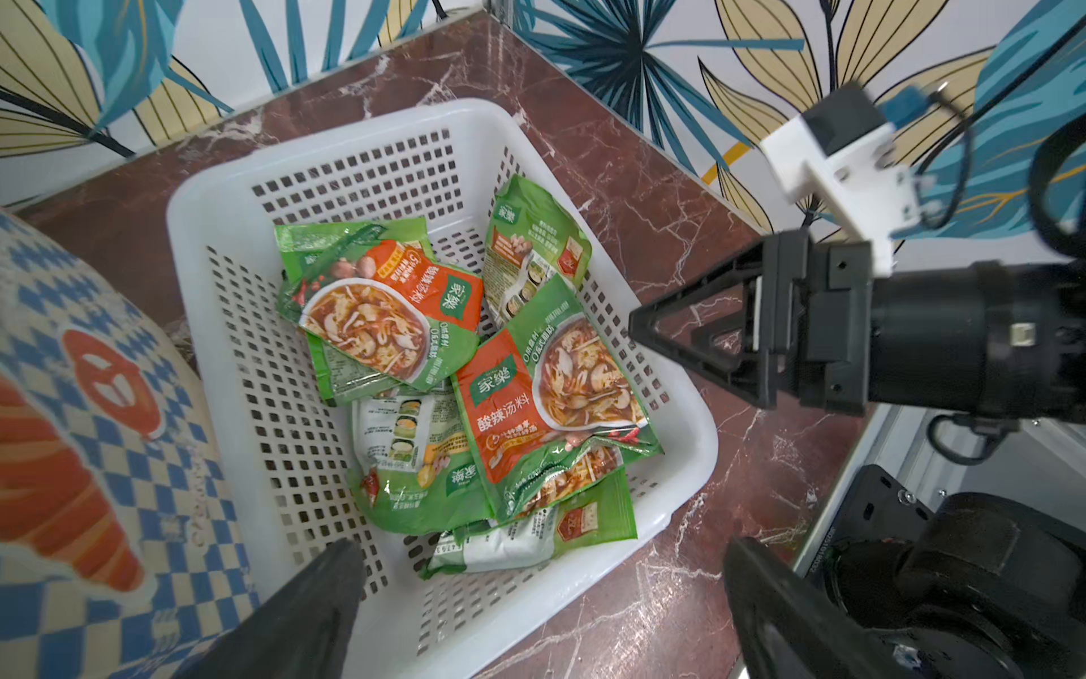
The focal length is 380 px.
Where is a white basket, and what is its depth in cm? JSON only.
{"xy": [427, 161], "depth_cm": 35.4}
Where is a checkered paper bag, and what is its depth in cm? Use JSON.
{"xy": [126, 585], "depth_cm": 12.3}
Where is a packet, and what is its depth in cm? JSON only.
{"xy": [537, 244], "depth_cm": 32.5}
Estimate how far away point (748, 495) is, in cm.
34.0
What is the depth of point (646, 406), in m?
0.29
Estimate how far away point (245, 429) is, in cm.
21.4
